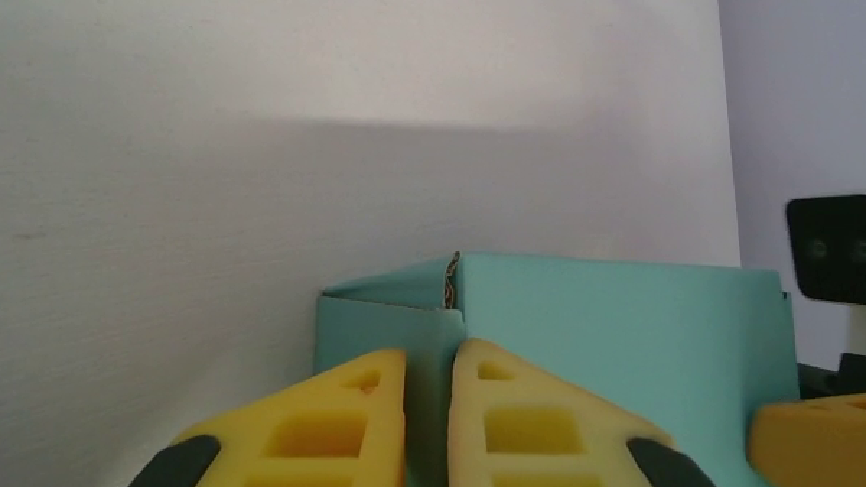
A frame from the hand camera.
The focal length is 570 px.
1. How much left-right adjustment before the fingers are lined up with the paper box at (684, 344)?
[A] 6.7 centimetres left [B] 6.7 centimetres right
[B]
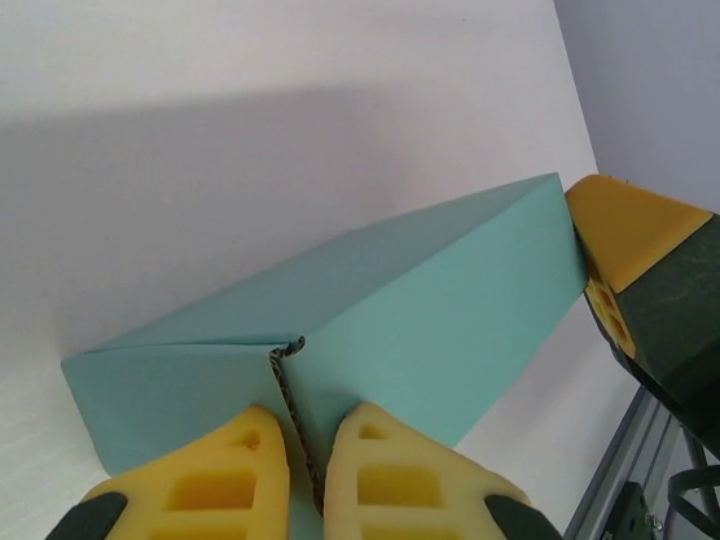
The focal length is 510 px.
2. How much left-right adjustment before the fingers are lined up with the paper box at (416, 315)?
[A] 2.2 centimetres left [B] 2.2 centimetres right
[B]
